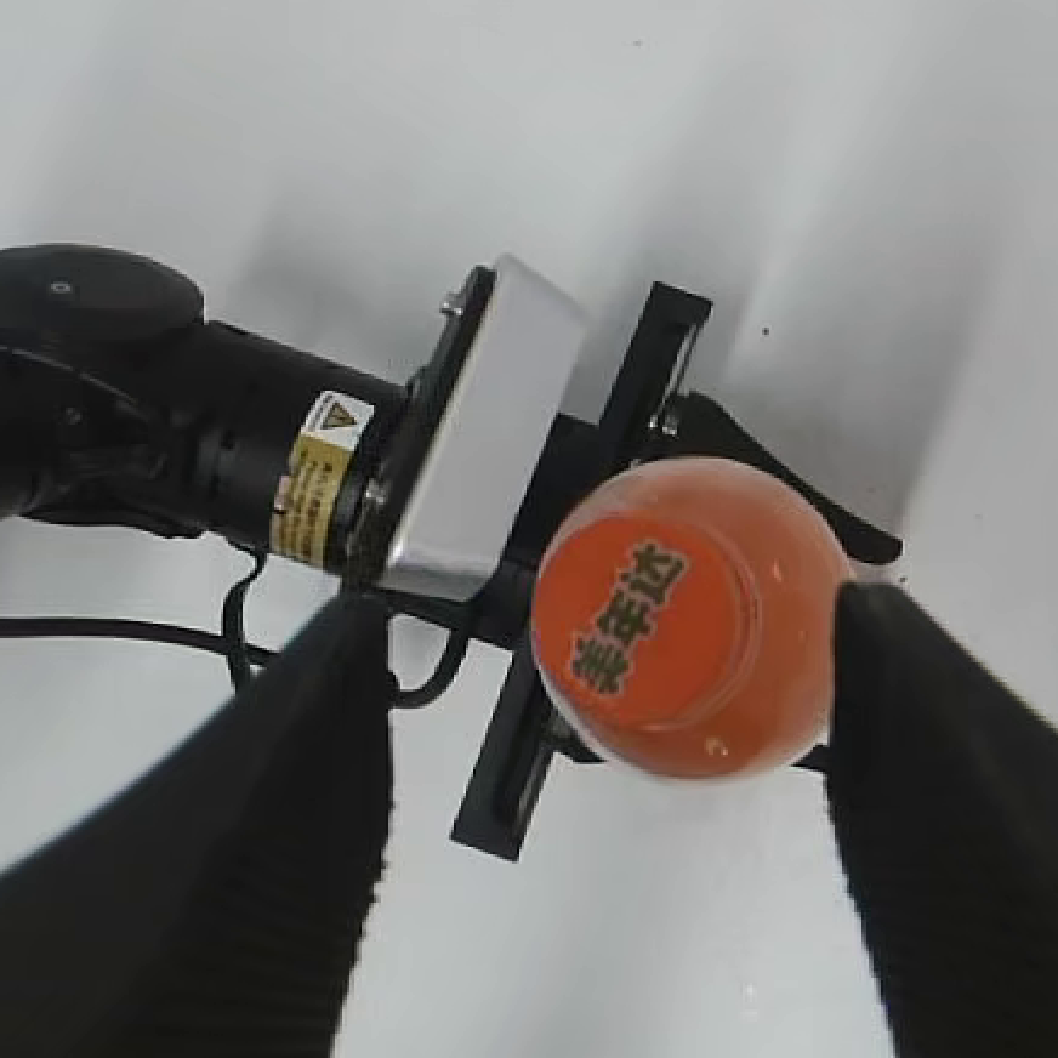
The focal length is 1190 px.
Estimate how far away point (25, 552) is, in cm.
45.4
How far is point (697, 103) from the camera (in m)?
0.418
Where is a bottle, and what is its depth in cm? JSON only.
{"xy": [692, 578], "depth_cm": 16.5}
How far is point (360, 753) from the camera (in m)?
0.106
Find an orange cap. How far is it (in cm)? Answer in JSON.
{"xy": [644, 595], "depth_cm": 16.5}
